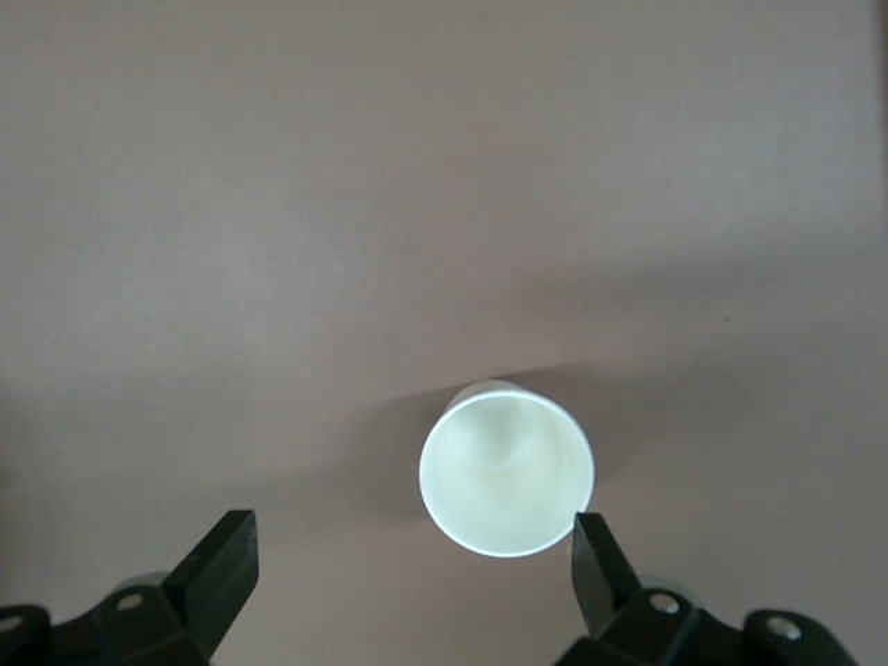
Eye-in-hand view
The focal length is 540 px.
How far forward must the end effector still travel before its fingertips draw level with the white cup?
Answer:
15.1 centimeters
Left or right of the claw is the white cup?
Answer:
right
